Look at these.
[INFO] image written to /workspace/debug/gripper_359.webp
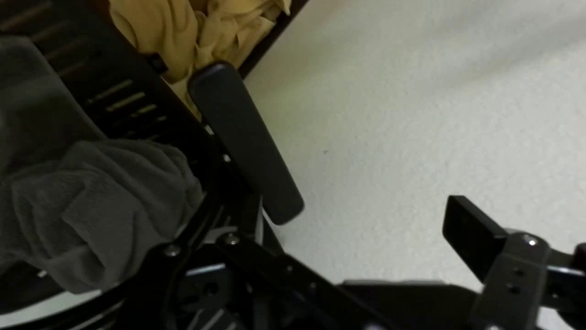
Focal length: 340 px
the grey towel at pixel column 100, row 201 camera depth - 47 centimetres
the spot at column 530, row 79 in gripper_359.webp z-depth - 47 centimetres
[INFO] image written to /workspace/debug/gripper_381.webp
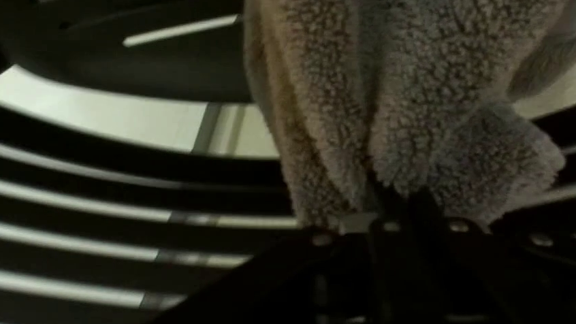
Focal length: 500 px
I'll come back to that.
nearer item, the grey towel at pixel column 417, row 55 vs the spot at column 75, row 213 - the grey towel at pixel column 417, row 55
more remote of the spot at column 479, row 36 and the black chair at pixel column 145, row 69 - the black chair at pixel column 145, row 69
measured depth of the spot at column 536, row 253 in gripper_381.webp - 11 centimetres
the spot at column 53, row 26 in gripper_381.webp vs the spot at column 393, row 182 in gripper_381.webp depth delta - 25 centimetres
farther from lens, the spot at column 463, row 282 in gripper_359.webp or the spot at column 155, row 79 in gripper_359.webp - the spot at column 155, row 79 in gripper_359.webp
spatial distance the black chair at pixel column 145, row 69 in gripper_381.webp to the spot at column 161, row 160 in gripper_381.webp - 11 centimetres
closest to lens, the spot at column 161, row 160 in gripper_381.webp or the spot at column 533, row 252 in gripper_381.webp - the spot at column 533, row 252 in gripper_381.webp
